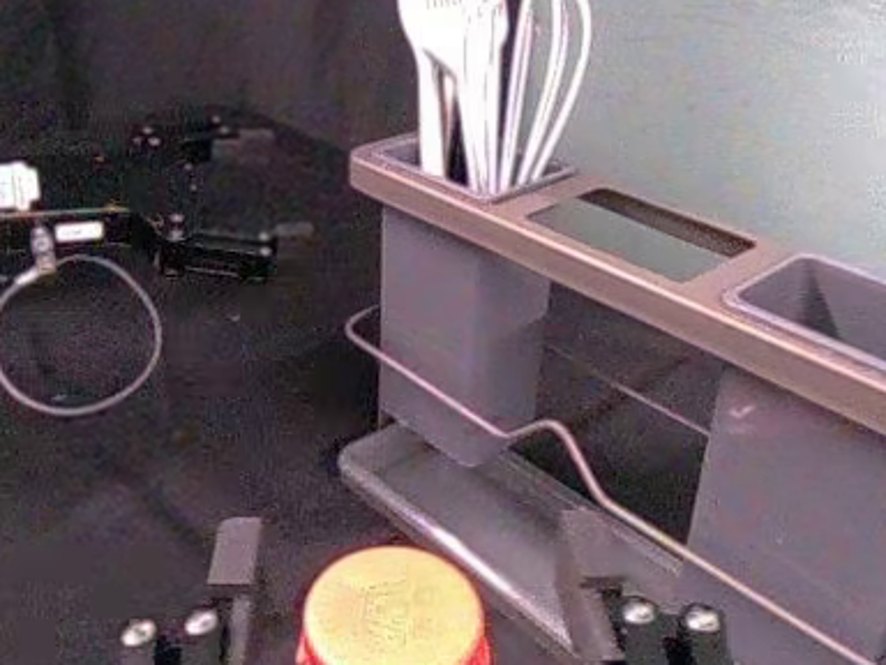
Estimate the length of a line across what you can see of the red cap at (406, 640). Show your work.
Real size ≈ 3.0 cm
Endpoints: (296, 654), (488, 630)
Apparent size = √((488 - 296)² + (654 - 630)²) = 193 px
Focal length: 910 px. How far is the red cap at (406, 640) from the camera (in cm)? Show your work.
Distance = focal length × real size / apparent size = 910 × 3.0 / 193 = 14.1 cm
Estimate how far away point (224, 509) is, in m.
0.41
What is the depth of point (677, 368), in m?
0.52
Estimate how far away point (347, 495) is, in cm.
41.9
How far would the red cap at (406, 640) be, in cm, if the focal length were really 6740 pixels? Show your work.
Distance = focal length × real size / apparent size = 6740 × 3.0 / 193 = 104.8 cm
